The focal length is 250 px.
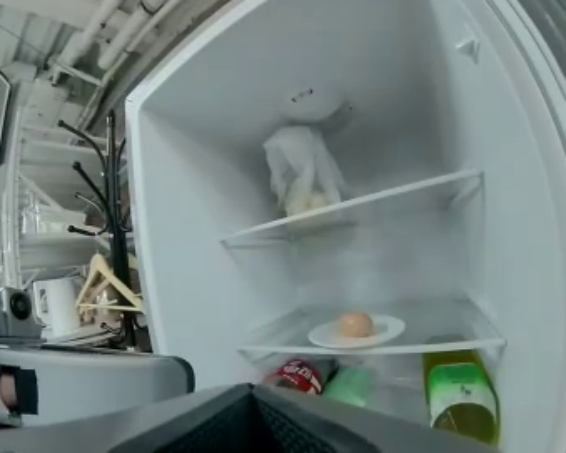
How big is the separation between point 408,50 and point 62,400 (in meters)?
0.509

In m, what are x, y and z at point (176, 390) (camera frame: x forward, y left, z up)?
(0.090, 0.047, -0.071)

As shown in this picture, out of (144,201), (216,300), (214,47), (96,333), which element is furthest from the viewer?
(96,333)

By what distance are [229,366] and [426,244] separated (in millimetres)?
479

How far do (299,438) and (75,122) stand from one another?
94.90 inches

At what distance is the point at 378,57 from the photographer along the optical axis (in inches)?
13.68

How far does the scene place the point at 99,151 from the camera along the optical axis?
666 millimetres

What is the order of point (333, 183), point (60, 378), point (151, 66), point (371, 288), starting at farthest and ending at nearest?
point (151, 66) → point (371, 288) → point (333, 183) → point (60, 378)

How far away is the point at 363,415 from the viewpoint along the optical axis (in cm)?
7.1

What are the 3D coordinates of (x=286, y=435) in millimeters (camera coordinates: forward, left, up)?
(69, -2, -71)

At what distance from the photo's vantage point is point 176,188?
0.397 meters

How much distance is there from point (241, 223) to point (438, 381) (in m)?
0.451

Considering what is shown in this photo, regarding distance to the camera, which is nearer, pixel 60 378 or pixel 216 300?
pixel 60 378

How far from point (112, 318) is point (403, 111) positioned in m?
1.334

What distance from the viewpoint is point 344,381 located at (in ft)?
1.534

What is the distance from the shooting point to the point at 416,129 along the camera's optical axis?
0.534 meters

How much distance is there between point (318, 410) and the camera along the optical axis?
0.247 feet

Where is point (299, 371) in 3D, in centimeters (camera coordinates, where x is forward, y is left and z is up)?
(42.6, -3.5, -27.1)

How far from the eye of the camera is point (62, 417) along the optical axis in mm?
58

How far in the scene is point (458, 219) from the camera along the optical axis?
1.452ft

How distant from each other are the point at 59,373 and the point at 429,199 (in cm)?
63.1

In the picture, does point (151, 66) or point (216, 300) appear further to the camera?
point (151, 66)

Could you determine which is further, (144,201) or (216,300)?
(216,300)
